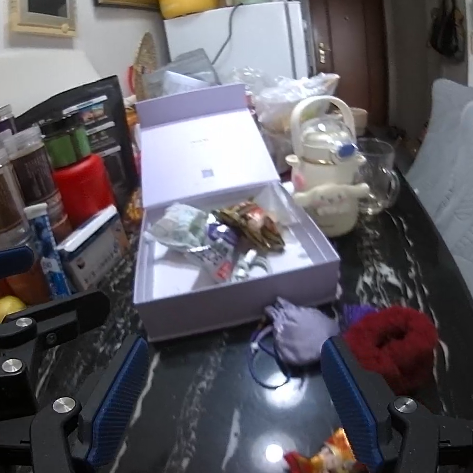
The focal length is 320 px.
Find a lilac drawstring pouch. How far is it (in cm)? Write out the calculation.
Pixel: (302, 331)
Edge pixels: (279, 357), (310, 307)
Apparent size = √((310 − 279)² + (357 − 307)²) = 59 px
Actual size ≈ 5.7 cm
Depth = focal length × actual size ÷ apparent size = 320 × 5.7 ÷ 59 = 30.9 cm
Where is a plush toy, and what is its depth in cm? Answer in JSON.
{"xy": [328, 191], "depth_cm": 38.8}
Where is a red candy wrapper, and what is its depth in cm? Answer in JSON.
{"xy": [322, 469], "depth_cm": 18.2}
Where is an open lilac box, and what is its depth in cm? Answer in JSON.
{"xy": [231, 305], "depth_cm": 33.2}
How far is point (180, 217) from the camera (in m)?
0.440
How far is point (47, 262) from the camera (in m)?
0.367
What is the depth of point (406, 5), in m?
2.176
